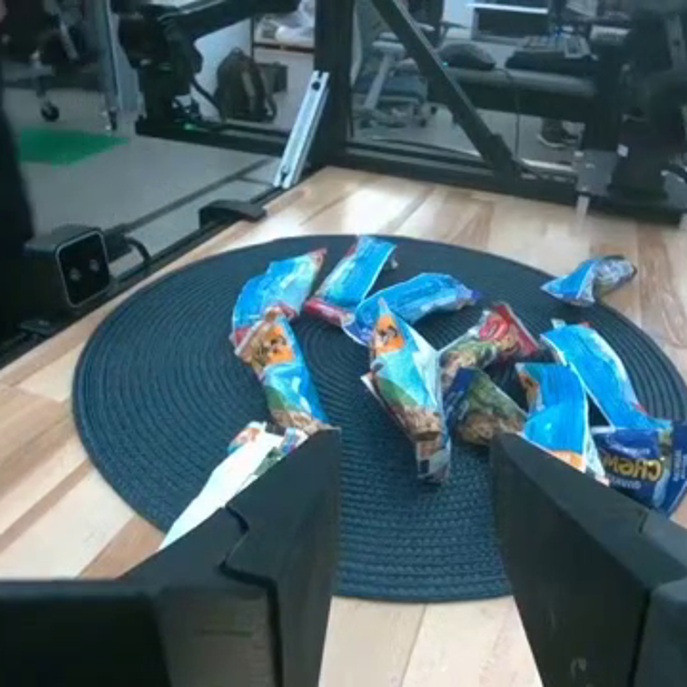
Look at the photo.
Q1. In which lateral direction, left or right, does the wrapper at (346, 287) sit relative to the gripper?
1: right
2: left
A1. 2

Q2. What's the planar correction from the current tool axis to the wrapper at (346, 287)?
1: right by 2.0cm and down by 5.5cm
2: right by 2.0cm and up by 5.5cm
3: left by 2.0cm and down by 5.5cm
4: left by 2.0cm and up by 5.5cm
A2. 3

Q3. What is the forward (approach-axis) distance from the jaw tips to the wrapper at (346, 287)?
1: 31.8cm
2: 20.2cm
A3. 1

